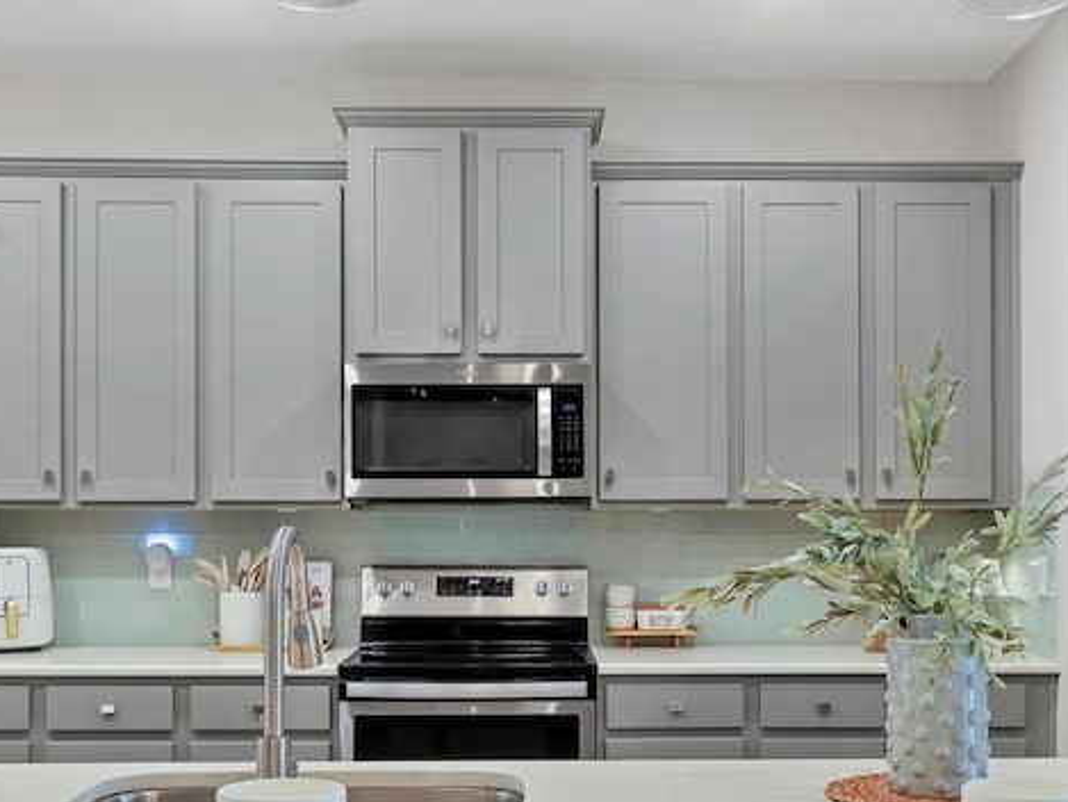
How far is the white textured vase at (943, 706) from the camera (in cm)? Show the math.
Endpoints: (931, 614), (930, 798)
Real size ≈ 25.0 cm
Apparent size = sqrt((931 - 930)^2 + (798 - 614)^2) = 184 px
Focal length ≈ 1380 px
Depth = focal length * real size / apparent size = 1380 * 25.0 / 184 = 187.5 cm
